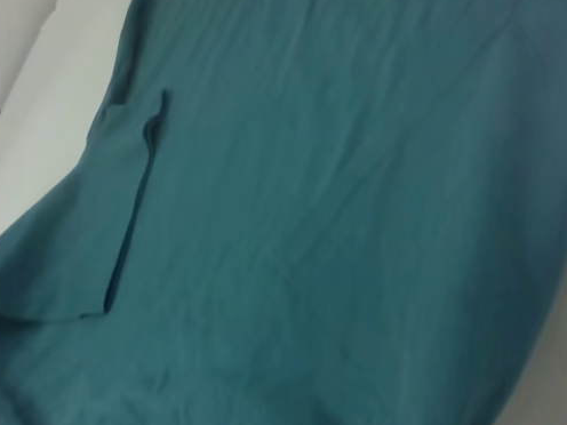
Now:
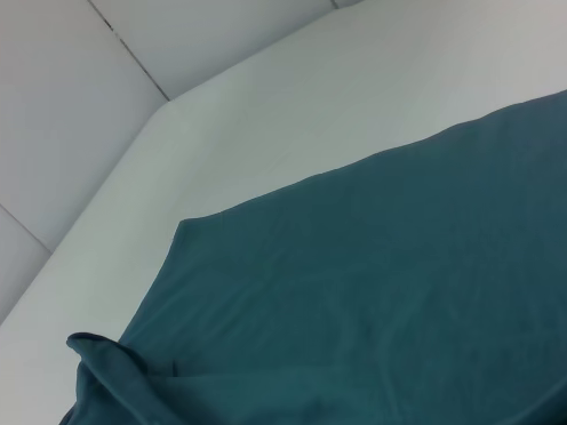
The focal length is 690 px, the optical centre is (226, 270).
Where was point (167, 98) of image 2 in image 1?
out of view
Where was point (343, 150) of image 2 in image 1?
out of view
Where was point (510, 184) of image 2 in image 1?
out of view
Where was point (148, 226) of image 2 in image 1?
out of view
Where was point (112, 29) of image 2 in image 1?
out of view
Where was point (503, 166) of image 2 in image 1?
out of view
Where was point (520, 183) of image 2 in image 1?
out of view
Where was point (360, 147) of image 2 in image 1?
out of view
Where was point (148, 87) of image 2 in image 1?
out of view
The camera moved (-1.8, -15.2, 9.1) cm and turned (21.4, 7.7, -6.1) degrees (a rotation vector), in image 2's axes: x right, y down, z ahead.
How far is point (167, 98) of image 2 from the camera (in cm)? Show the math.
In image 1: out of view, so can't triangulate
Depth: about 120.1 cm
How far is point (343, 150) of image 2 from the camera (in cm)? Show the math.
In image 1: out of view, so can't triangulate
Depth: about 64.5 cm
